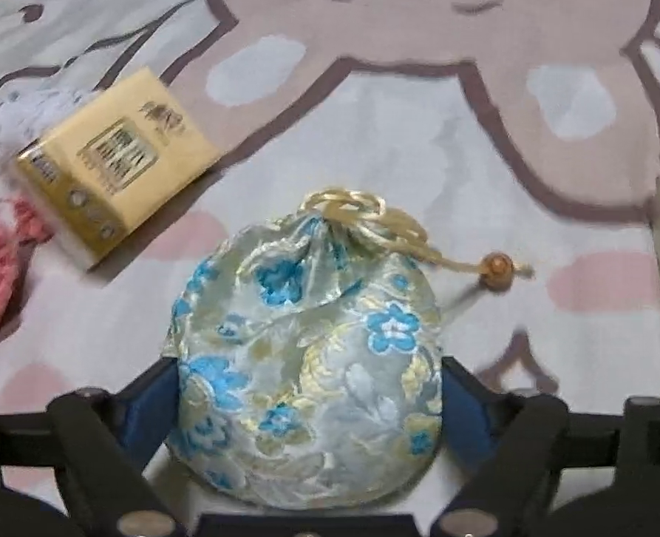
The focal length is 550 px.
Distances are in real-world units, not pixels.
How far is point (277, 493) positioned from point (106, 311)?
0.108 metres

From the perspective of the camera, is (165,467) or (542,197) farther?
(542,197)

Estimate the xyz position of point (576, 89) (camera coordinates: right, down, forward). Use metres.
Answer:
(0.122, -0.086, 0.241)

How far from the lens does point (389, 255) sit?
0.136 metres

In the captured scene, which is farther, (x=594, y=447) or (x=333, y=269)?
(x=333, y=269)

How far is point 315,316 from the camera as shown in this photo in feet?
0.420

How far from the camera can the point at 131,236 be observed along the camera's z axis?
0.711 ft

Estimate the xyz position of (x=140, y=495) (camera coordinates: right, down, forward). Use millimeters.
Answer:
(-24, 29, 63)

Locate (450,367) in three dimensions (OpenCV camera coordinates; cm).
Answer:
(2.8, 2.3, 12.7)

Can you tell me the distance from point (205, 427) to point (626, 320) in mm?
138

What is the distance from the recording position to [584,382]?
15.9 centimetres

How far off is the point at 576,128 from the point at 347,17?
0.154m

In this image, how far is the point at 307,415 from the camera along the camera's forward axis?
11.9 cm

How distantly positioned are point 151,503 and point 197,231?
0.163 meters

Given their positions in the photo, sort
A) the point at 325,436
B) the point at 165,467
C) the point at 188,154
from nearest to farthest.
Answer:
the point at 325,436 < the point at 165,467 < the point at 188,154

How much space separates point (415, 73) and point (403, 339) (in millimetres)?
179

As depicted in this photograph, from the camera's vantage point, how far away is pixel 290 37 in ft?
0.968

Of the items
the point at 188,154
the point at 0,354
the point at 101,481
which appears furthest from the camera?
the point at 188,154

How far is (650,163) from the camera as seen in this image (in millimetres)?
207

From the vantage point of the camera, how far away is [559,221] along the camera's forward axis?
198 millimetres

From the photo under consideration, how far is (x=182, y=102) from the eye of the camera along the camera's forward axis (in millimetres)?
269

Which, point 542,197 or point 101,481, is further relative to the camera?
point 542,197

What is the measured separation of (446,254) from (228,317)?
3.72 inches
